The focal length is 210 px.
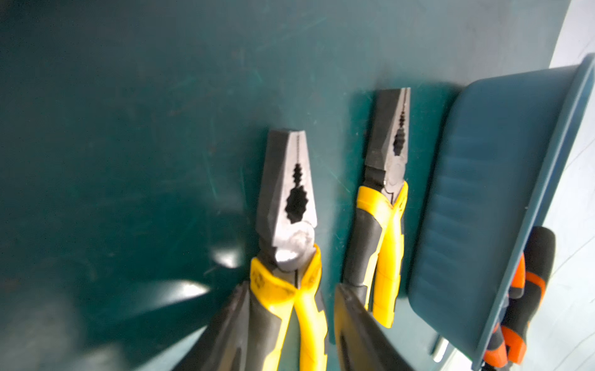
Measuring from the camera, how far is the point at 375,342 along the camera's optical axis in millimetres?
66

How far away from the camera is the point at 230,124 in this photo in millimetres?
73

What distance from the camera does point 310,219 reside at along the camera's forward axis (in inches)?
3.32

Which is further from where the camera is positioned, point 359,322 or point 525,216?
point 525,216

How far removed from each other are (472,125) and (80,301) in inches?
8.78

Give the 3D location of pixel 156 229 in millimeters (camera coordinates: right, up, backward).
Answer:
(-46, -13, -68)

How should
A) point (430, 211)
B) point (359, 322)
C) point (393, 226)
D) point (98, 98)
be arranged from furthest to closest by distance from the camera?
point (430, 211), point (393, 226), point (359, 322), point (98, 98)

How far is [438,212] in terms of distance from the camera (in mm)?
179

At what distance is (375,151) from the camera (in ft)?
0.370

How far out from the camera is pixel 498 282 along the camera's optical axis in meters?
0.149

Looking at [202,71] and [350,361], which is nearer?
[202,71]

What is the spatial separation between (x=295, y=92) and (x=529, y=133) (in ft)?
0.487

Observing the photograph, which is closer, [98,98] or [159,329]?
[98,98]

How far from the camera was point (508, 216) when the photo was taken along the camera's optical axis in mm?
142

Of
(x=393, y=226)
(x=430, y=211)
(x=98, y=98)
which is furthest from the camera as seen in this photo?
(x=430, y=211)

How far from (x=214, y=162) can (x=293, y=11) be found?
5.9cm

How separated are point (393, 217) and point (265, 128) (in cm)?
9.4

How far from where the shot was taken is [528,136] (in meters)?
0.131

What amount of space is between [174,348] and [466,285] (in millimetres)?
196

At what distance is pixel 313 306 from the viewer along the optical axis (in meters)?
0.100

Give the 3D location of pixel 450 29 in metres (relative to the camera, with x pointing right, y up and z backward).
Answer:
(0.106, 0.102, -0.145)

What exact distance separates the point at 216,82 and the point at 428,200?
0.633 ft

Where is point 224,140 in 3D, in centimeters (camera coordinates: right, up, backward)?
(-2.6, 1.5, -7.3)
